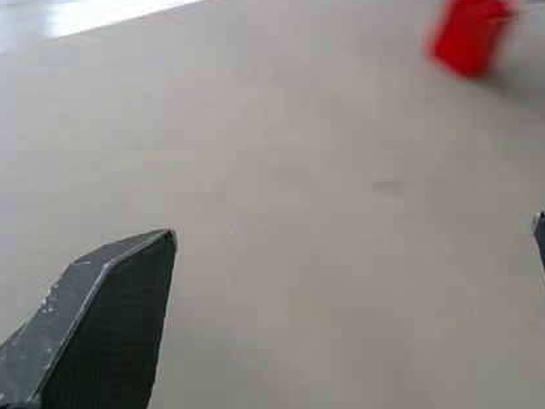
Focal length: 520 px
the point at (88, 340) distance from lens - 6.7 centimeters.
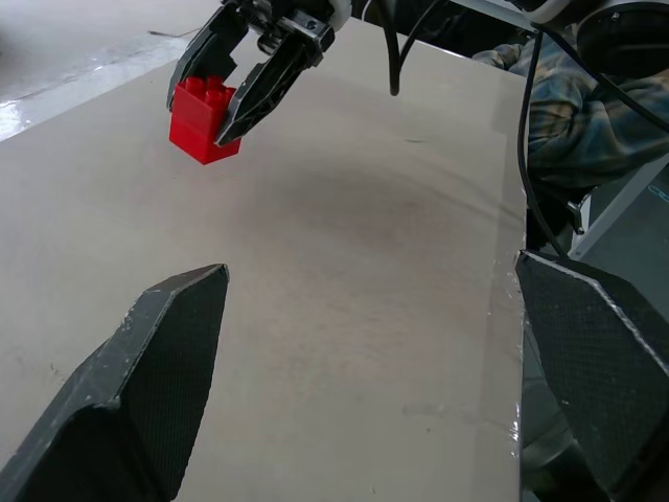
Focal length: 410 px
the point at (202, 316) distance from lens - 8.4 centimeters.
